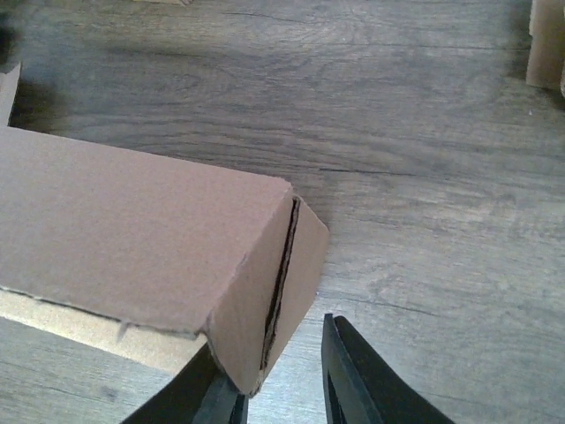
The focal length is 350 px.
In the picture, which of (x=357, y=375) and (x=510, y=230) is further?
(x=510, y=230)

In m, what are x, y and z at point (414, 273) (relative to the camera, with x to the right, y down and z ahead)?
(0.104, 0.048, 0.266)

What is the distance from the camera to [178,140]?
31.4 cm

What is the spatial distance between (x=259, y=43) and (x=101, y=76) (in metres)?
0.16

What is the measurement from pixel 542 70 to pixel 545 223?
11.1 centimetres

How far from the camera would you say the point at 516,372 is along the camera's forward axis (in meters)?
0.25

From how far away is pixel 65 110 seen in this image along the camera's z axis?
339mm

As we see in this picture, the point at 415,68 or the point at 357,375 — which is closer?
the point at 357,375

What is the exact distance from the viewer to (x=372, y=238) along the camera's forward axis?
0.28 metres

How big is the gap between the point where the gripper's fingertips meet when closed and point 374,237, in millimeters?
195

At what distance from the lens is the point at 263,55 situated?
0.31 meters

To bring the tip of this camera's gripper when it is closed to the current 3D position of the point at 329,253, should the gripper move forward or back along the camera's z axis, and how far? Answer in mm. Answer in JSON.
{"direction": "forward", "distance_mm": 184}

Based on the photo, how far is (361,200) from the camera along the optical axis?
0.28m

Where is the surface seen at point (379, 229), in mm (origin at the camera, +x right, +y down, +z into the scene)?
(79, 14, 275)

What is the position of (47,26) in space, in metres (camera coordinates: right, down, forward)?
(-0.243, -0.193, 0.355)

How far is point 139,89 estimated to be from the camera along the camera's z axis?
32.7cm

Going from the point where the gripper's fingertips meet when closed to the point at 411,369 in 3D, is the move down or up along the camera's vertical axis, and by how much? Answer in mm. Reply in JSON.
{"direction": "down", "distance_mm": 85}

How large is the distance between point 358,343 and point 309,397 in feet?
0.74

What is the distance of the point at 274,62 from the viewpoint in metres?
0.31

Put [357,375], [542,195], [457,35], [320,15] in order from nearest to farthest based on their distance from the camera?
[357,375] < [542,195] < [457,35] < [320,15]

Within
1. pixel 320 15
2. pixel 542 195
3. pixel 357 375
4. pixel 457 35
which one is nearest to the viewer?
pixel 357 375

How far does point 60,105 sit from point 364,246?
323mm

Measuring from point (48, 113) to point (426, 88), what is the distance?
1.178 ft

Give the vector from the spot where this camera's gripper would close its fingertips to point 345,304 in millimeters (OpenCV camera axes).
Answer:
(50, 39, 177)

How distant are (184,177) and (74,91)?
12.29 inches

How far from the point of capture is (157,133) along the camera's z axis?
1.046 feet
